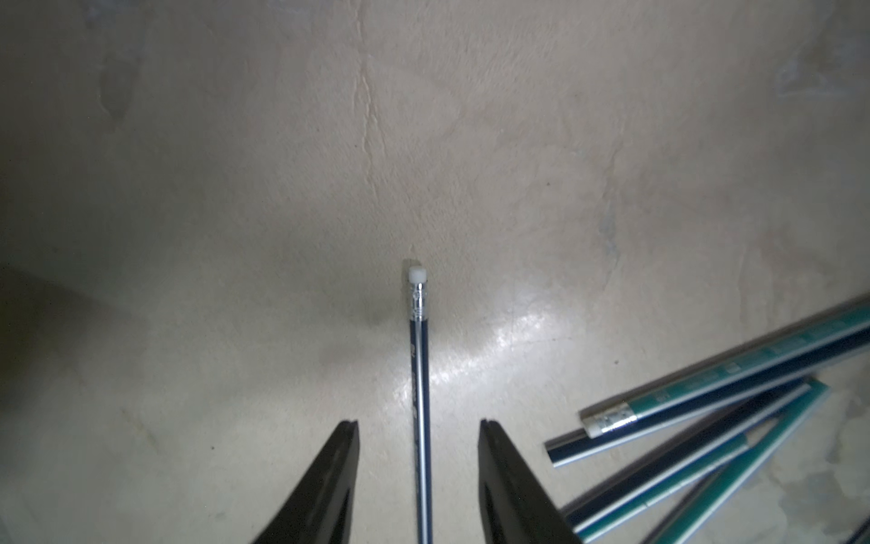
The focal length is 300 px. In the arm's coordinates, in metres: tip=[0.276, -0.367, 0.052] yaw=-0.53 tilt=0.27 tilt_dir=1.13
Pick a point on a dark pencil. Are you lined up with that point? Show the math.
Dark pencil: pixel (420, 358)
Spot straight below the gripper: (427, 381)
Offset right in the picture ≈ -0.002 m
Offset up in the picture ≈ 0.010 m
Picture right, in the arm's axes = (cos(yaw), sin(yaw)) = (cos(-0.53), sin(-0.53)) = (0.863, -0.506)
Picture up, in the arm's axes = (-sin(yaw), cos(yaw)) = (0.506, 0.863)
Move = offset right × picture right + offset up × picture up = -0.002 × (0.863, -0.506) + 0.010 × (0.506, 0.863) = (0.003, 0.010) m
Target = tip + move = (0.276, -0.367) + (0.003, 0.010) = (0.279, -0.357) m
Length of the move = √(0.003² + 0.010²) = 0.010 m
Lined up (within 0.02 m)? 0.010 < 0.02, so yes
